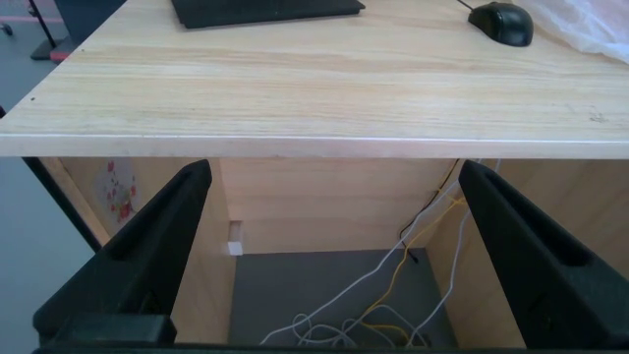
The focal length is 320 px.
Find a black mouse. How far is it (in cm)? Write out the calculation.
Position in the image: (503, 20)
Edge pixels: (470, 14), (533, 30)
Size in the image = √((533 − 470)² + (30 − 14)²) = 65 px
Actual size ≈ 7.7 cm
Distance from the camera = focal length × actual size / size in the image = 320 × 7.7 / 65 = 37.9 cm
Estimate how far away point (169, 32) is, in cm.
33.3
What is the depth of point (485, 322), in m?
0.92
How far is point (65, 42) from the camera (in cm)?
222.0
